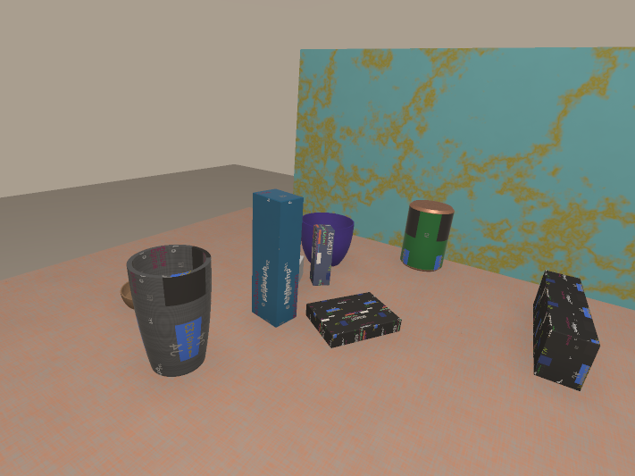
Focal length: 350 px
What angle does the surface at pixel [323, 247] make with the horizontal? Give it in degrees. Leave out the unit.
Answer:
90
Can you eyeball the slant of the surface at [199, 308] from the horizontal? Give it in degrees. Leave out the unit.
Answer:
86
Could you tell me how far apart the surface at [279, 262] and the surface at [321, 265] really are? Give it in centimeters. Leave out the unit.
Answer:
13.6
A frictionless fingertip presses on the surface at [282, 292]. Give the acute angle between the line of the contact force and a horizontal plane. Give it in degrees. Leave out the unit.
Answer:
0
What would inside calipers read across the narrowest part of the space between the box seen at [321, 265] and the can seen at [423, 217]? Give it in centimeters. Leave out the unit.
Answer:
15.6
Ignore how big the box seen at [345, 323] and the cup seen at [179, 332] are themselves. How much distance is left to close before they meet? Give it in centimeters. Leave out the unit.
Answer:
12.8
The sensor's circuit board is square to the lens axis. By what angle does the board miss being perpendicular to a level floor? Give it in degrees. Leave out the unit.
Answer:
21
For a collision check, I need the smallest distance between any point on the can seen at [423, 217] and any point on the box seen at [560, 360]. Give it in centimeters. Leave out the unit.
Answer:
14.7
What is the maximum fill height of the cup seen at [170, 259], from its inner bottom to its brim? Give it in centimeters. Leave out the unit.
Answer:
11.1
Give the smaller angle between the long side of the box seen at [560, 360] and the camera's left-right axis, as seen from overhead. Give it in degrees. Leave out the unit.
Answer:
60
